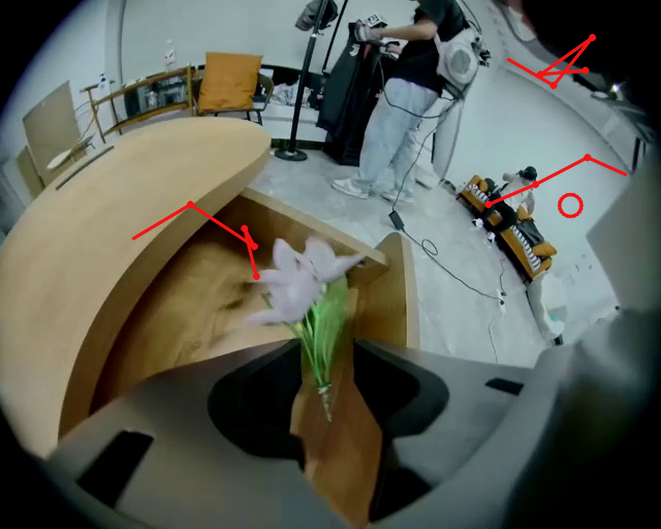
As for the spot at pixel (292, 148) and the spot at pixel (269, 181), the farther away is the spot at pixel (292, 148).
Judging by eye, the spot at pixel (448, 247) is one thousand four millimetres from the camera.
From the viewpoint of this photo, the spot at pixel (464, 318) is six hundred fifty millimetres away.
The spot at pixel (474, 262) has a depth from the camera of one thousand two millimetres.
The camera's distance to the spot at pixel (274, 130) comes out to one thousand one hundred two millimetres.
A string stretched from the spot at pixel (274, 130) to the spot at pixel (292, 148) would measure two hundred seventy millimetres.
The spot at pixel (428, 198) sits one thousand four hundred seventy-six millimetres from the camera.
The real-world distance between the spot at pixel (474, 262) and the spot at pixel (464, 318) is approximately six hundred sixty-two millimetres.
